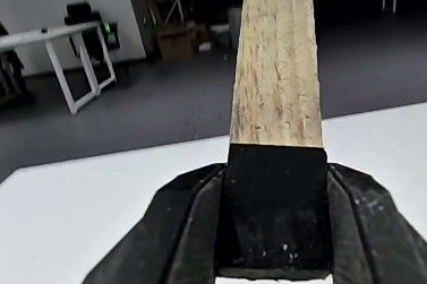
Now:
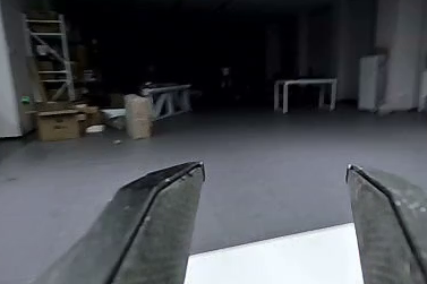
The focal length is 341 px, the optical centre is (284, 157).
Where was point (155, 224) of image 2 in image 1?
on the gripper
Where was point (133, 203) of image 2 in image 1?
on the gripper
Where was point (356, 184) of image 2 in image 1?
on the gripper
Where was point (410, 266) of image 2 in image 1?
on the gripper
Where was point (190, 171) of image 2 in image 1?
on the gripper
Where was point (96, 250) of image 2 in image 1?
on the gripper
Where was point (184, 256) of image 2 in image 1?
on the gripper
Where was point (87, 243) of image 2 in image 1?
on the gripper
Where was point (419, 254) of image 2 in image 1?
on the gripper
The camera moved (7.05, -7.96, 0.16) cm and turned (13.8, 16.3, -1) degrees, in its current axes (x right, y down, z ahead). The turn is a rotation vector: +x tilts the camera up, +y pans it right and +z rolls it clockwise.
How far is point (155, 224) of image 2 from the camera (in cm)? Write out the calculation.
Match in image 1: it moves with the camera, so can't triangulate
Depth by eye ≈ 7.0 cm
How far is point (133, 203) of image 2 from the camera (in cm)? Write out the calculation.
Match in image 1: it moves with the camera, so can't triangulate
Depth by eye ≈ 7.1 cm
